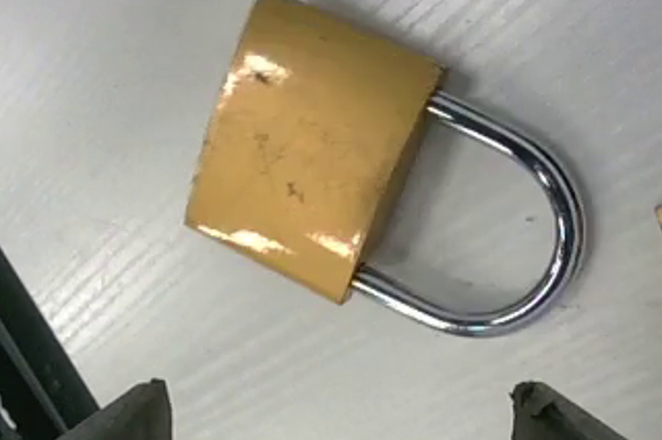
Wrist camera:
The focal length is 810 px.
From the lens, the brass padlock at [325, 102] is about 19.5 cm away.
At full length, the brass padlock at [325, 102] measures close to 9.8 cm.
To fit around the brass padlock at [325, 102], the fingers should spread 5.8 cm.
